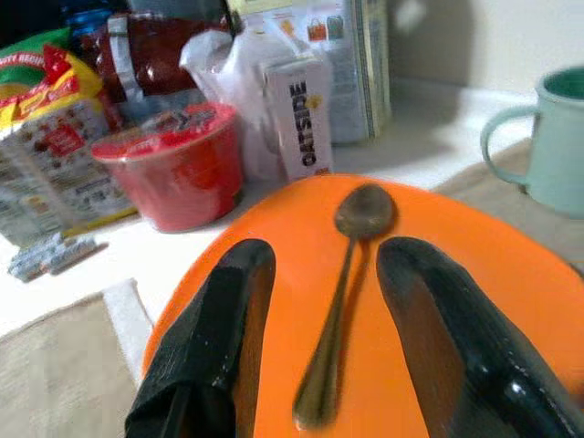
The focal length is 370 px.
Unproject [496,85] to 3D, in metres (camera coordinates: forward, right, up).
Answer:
(0.367, 0.198, 0.131)

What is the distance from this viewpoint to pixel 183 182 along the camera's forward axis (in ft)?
0.994

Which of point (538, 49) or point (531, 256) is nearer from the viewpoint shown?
point (531, 256)

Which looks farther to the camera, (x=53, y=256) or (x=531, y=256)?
(x=53, y=256)

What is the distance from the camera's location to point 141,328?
0.811 feet

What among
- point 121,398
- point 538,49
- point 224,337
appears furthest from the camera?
point 538,49

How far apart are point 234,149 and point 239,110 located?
0.110 ft

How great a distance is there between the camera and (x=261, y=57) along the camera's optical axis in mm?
286

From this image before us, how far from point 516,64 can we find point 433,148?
0.102m

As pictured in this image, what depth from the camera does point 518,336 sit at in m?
0.062

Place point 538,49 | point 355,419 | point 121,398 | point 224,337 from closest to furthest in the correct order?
point 224,337 → point 355,419 → point 121,398 → point 538,49

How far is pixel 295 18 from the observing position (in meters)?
0.346

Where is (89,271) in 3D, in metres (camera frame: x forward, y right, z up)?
(0.313, -0.174, -0.045)

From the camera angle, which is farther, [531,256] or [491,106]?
[491,106]

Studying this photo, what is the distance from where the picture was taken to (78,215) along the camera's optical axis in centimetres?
35.8

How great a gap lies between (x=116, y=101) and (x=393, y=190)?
29.0 cm

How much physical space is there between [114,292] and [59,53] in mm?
233

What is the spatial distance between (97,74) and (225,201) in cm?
19.1

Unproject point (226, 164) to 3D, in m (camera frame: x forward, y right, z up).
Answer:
(0.322, -0.060, 0.046)

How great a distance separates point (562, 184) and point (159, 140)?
0.958 feet

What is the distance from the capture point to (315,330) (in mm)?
208

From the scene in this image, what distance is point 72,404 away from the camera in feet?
0.682

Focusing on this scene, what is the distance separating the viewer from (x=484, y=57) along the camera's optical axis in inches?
14.37
